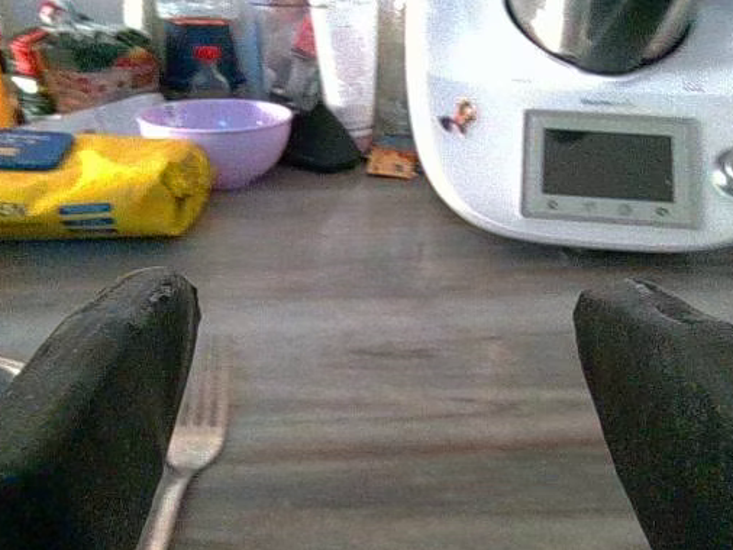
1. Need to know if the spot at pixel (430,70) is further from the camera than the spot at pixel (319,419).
yes
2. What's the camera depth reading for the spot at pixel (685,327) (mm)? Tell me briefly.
About 78 millimeters.
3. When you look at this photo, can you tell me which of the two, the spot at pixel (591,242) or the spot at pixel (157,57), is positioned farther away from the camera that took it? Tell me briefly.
It's the spot at pixel (157,57).
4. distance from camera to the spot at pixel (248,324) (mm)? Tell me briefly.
Maybe 325 millimeters.
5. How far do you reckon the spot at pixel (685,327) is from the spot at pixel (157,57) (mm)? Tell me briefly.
~610 millimeters
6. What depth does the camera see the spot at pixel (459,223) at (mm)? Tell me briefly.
Close to 472 millimeters.
